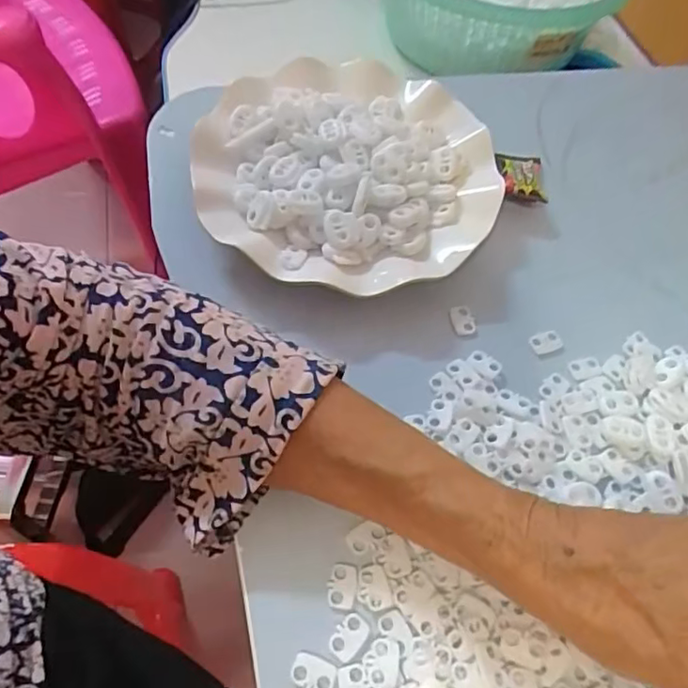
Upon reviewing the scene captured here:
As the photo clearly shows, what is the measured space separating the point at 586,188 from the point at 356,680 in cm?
33.0

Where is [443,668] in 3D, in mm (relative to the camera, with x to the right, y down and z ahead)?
(41, 134, 242)

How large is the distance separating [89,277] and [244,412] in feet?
0.299

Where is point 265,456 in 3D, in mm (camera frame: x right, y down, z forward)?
(-32, 46, 243)

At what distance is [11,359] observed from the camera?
0.747ft

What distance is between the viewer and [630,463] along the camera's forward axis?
297mm

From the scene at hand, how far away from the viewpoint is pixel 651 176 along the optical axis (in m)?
0.416

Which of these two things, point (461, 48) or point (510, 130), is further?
point (461, 48)

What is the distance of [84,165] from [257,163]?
62.2 cm

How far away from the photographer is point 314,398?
0.244 meters

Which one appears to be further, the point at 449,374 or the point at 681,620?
the point at 449,374

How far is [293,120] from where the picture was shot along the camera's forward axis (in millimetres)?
364

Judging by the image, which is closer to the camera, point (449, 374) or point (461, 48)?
point (449, 374)

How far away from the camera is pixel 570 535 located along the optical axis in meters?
0.209

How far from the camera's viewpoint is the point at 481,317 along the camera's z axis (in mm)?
339

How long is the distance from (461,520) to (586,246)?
23.0 cm

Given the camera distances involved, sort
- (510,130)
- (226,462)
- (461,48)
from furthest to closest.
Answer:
1. (461,48)
2. (510,130)
3. (226,462)

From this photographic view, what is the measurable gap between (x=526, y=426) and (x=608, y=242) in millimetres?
152

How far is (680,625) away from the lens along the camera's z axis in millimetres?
188

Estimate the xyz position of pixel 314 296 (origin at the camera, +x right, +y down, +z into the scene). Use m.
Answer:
(-0.017, -0.027, 0.337)

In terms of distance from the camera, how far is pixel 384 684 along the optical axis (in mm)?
238

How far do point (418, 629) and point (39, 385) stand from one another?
190mm

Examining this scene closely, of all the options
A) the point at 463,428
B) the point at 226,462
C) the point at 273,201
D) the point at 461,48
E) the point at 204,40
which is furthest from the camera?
the point at 204,40
